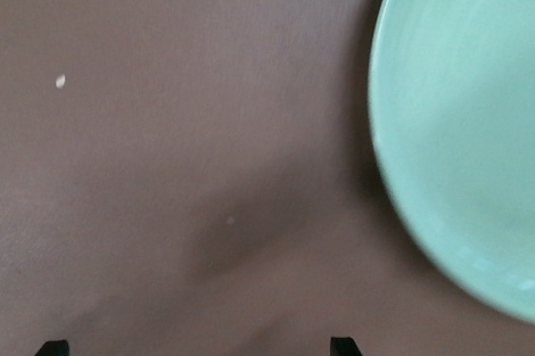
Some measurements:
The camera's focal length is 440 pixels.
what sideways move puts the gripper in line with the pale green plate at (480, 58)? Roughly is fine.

12cm to the right

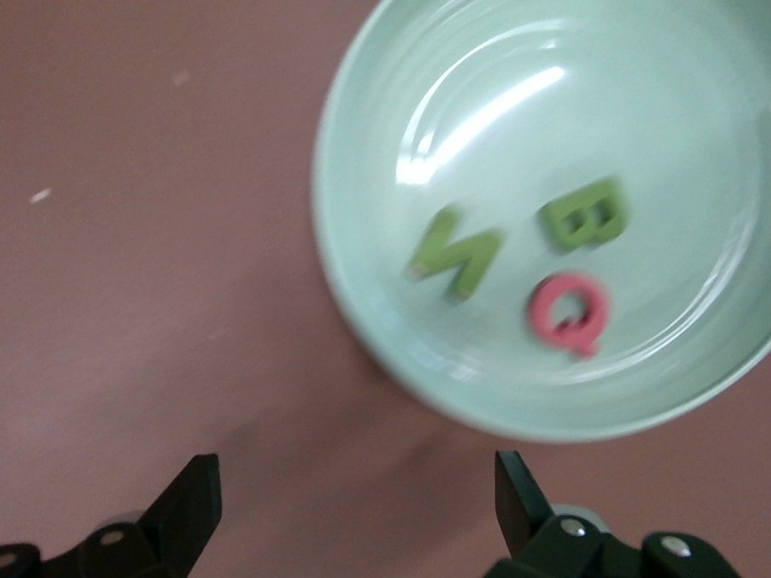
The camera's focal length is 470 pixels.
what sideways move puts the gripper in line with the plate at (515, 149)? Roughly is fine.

6cm to the right

